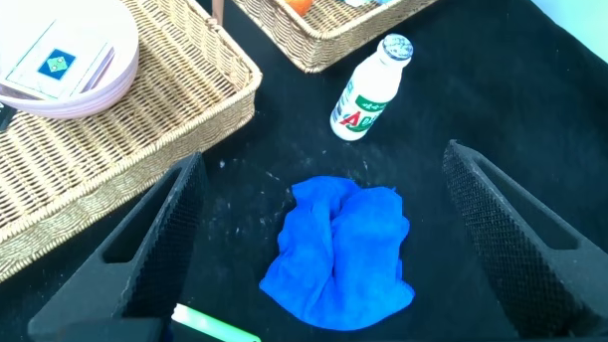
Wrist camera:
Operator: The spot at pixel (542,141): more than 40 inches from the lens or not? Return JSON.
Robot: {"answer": false}
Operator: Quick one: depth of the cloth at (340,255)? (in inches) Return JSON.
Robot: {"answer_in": 12.2}
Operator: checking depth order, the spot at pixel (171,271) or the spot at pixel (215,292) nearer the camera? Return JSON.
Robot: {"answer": "spot at pixel (171,271)"}
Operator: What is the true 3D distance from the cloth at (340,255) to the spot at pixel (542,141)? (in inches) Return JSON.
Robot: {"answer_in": 16.0}
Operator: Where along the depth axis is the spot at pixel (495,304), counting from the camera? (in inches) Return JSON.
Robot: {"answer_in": 14.7}
